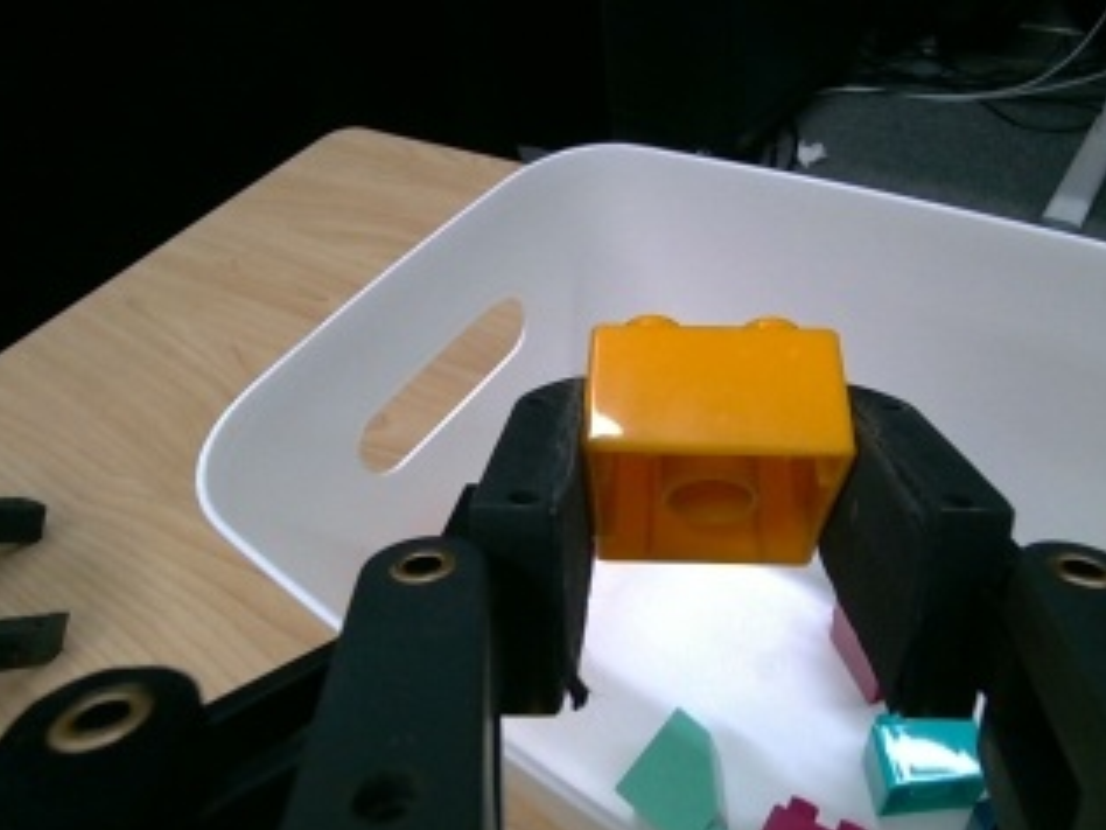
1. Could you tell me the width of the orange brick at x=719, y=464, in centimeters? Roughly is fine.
3 centimeters wide.
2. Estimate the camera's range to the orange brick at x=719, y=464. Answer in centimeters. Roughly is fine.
Depth: 9 centimeters.
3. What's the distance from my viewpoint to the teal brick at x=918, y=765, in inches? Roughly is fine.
9 inches from the camera.
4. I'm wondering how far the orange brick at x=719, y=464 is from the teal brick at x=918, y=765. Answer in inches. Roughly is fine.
~7 inches
